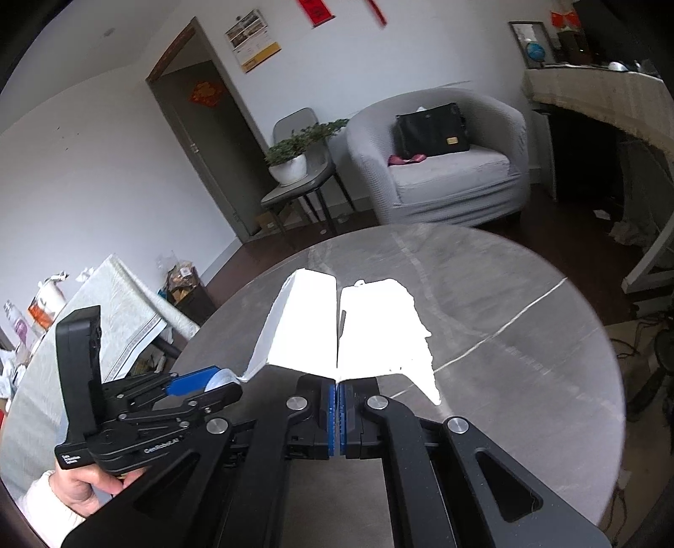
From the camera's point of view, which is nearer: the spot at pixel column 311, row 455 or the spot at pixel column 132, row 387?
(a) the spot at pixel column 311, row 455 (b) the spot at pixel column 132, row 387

a

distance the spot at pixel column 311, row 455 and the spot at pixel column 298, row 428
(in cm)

1.0 centimetres.

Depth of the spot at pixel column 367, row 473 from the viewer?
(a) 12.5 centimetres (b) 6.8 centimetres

a

